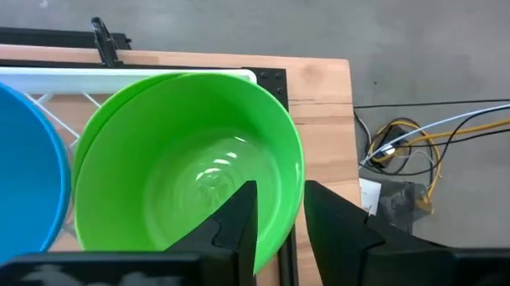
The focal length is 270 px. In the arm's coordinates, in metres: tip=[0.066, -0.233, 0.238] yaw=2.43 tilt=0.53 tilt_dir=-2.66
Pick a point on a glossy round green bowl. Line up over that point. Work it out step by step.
Glossy round green bowl: pixel (188, 163)
Where the gripper would land: (261, 193)
Offset right in the image ~ -0.043 m
Offset up in the image ~ 0.018 m
Image right, in the arm's axes = (cos(yaw), sin(yaw)) = (cos(2.43), sin(2.43)) = (-0.757, 0.653)
Image up, in the arm's axes = (-sin(yaw), cos(yaw)) = (-0.653, -0.757)
Move = offset right * image right + offset up * image up = -0.043 * (-0.757, 0.653) + 0.018 * (-0.653, -0.757) = (0.021, -0.042) m
New position = tip + move = (0.066, -0.233) + (0.021, -0.042) = (0.087, -0.275) m
Distance to move = sqrt(0.021**2 + (-0.042)**2) = 0.047 m
Lined up already (within 0.02 m)? 0.047 >= 0.02, so no
